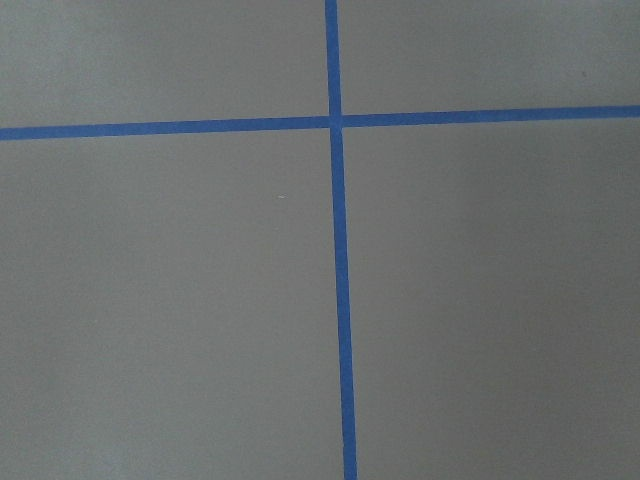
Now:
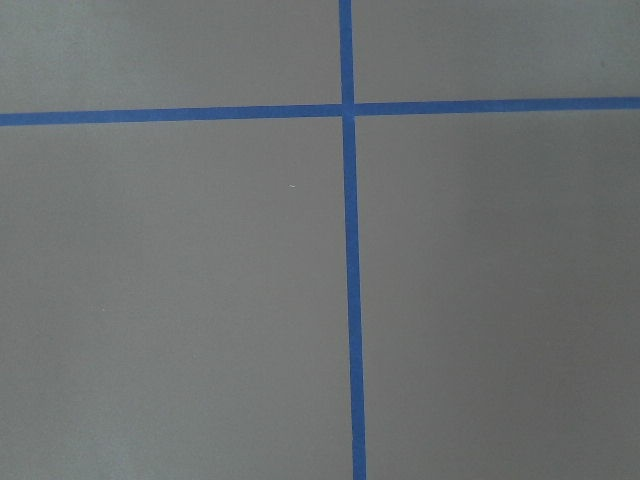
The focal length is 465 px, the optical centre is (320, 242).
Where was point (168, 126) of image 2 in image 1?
[159, 139]
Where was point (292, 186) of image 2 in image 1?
[281, 197]
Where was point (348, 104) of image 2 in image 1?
[336, 116]
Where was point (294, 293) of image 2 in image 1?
[284, 302]
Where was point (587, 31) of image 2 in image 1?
[568, 42]
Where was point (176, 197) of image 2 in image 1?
[167, 209]
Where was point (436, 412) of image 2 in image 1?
[426, 418]
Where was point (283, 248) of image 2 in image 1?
[273, 258]
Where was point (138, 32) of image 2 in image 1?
[129, 47]
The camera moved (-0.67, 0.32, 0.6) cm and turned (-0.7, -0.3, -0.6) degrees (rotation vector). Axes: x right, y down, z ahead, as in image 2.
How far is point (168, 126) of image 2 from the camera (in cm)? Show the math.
Same point in image 1: (159, 139)
Lens distortion: small
Without the rotation = (159, 139) rotated by (0.7, 0.3, 0.6) degrees = (162, 132)
Parallax in x = 162 − 168 = -6 px, too small to triangulate
Depth ≈ 36.9 cm
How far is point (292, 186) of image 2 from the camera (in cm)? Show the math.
Same point in image 1: (281, 197)
Lens distortion: small
Without the rotation = (281, 197) rotated by (0.7, 0.3, 0.6) degrees = (284, 191)
Parallax in x = 284 − 292 = -8 px, too small to triangulate
Depth ≈ 36.6 cm
